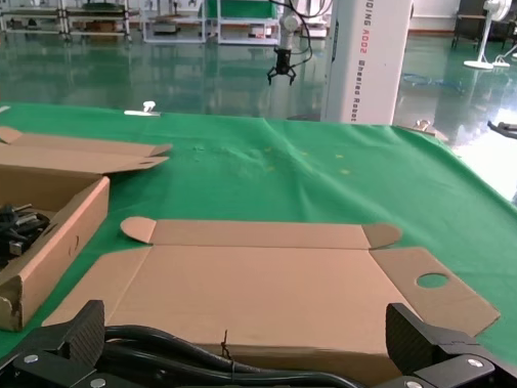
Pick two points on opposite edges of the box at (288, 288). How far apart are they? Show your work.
Real span ≈ 33.8 cm
Edge pixels: (102, 257), (490, 323)
Span in pixels = sqrt((490 - 102)^2 + (323 - 257)^2) = 394 px
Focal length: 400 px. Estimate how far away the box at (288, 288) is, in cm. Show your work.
Distance = focal length * real span / span in pixels = 400 * 33.8 / 394 = 34.3 cm
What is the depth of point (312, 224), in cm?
46.7
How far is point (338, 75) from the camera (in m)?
1.60
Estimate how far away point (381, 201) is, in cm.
54.8
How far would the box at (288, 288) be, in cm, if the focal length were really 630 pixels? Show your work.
Distance = focal length * real span / span in pixels = 630 * 33.8 / 394 = 54.0 cm
